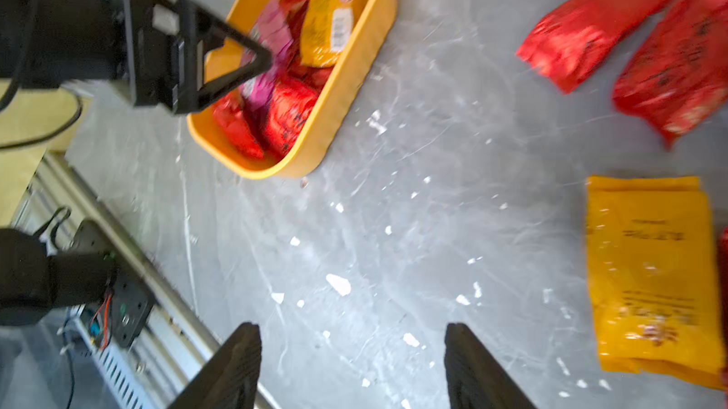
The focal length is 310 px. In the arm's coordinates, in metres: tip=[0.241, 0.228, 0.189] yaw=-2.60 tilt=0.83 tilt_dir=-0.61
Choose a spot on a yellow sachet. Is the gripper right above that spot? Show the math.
Yellow sachet: pixel (651, 247)
Where the gripper would land: (436, 289)
Gap right in the image ≈ 0.132 m
Gap up in the image ≈ 0.029 m
Image right, in the arm's axes = (cos(yaw), sin(yaw)) = (cos(-2.60), sin(-2.60)) = (-0.857, -0.516)
Image up, in the arm's axes = (-sin(yaw), cos(yaw)) = (0.516, -0.857)
Move = gap right · image right + gap up · image up = 0.132 · (-0.857, -0.516) + 0.029 · (0.516, -0.857) = (-0.098, -0.093) m
New position = tip + move = (0.241, 0.228) + (-0.098, -0.093) = (0.143, 0.135) m
Length of the move = √((-0.098)² + (-0.093)²) = 0.135 m
Lined up (within 0.02 m)? 0.135 ≥ 0.02, so no
